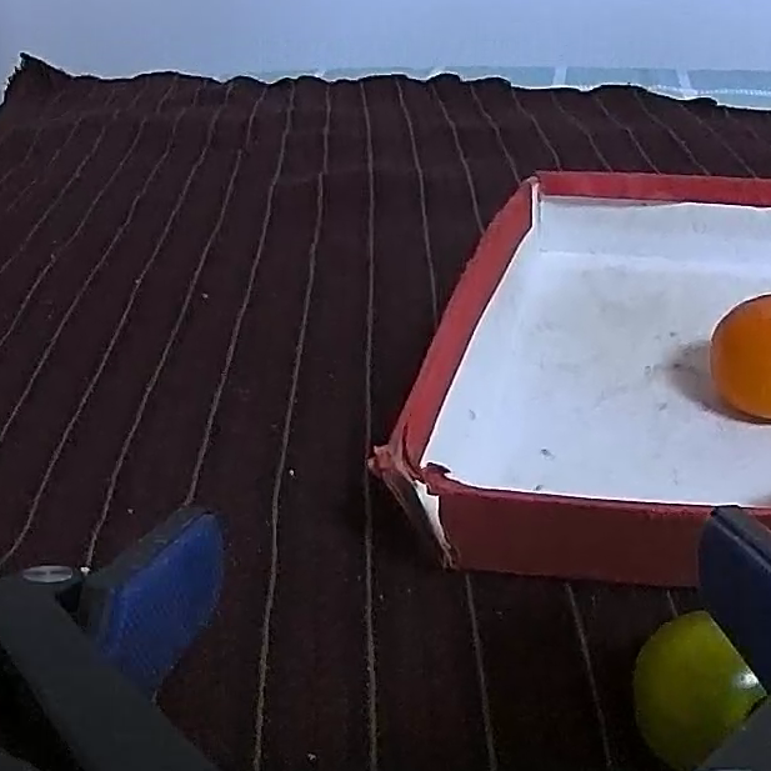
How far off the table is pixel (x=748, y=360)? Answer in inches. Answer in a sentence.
Measured up from the table, pixel (x=748, y=360) is at 0.9in.
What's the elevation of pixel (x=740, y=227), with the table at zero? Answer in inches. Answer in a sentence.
Measured up from the table, pixel (x=740, y=227) is at 0.7in.
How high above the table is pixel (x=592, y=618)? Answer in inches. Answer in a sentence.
Pixel (x=592, y=618) is 0.0in above the table.
